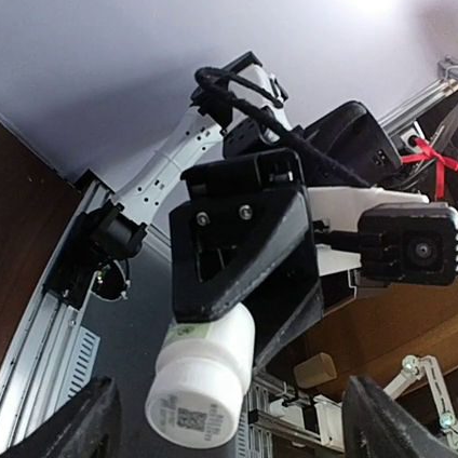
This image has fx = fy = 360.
the white bottle gripper-relative location (cm; count right and up and forward as positive) = [-0.8, 1.0, -0.4]
